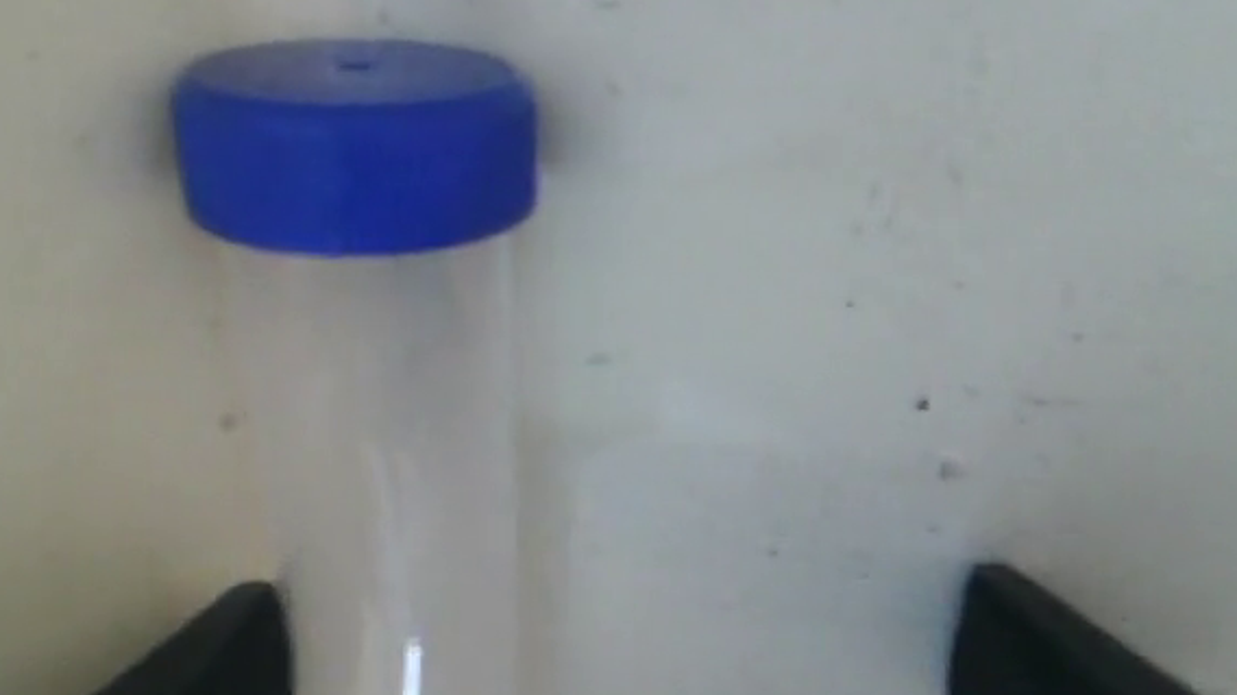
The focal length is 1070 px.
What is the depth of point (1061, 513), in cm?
11.0
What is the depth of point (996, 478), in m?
0.110
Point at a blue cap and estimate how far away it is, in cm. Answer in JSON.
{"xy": [321, 149], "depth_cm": 8.6}
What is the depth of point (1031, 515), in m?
0.111
